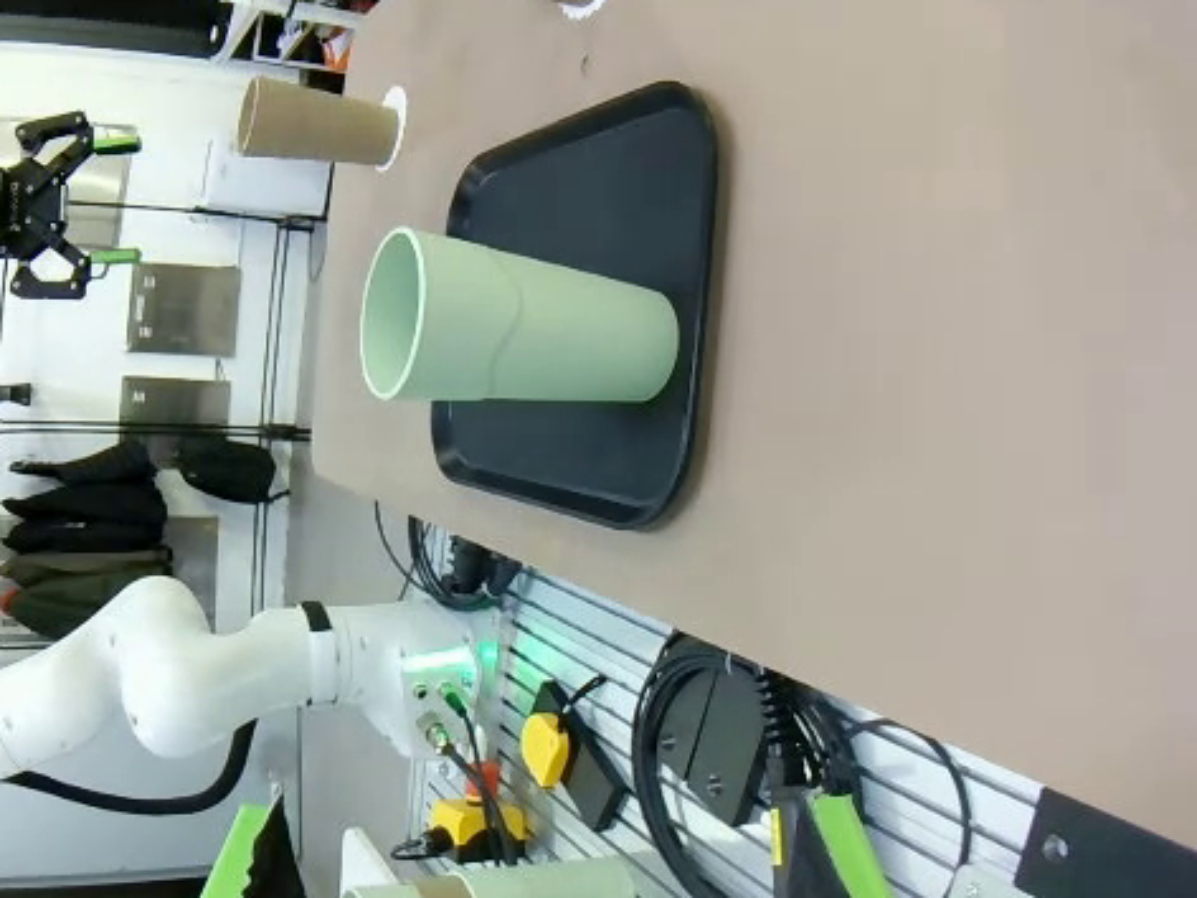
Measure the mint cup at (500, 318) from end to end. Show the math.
Actual size ≈ 17.4 cm
Edge pixels: (362, 311), (678, 329)
Size in pixels = sqrt((678 - 362)^2 + (329 - 311)^2) = 317 px
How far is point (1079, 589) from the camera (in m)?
0.291
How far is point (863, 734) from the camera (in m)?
0.563
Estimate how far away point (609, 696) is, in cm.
81.0
